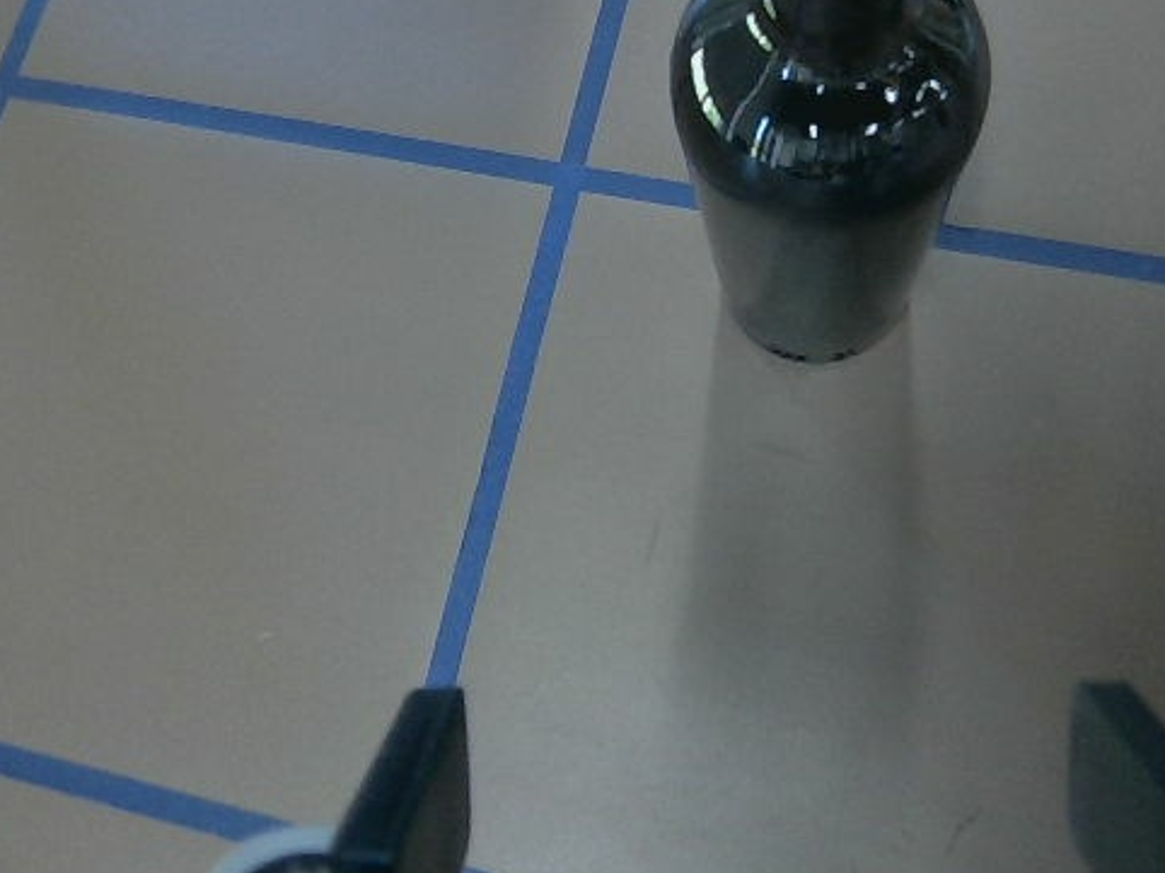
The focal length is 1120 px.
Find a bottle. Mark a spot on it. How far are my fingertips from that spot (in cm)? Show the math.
Where the fingertips would meet: at (762, 721), depth ≈ 16.0 cm
Bottle: at (827, 64), depth ≈ 22.4 cm
Ahead = object depth - fingertip depth = 22.4 - 16.0 = 6.4 cm
Right of the fingertips ≈ 1.8 cm
Down from the fingertips ≈ -10.9 cm
Distance = √(ahead² + right² + down²) = √(6.4² + 1.8² + (-10.9)²) = 12.8 cm
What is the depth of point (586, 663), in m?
0.37
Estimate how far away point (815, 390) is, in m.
0.39
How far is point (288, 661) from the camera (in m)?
0.38
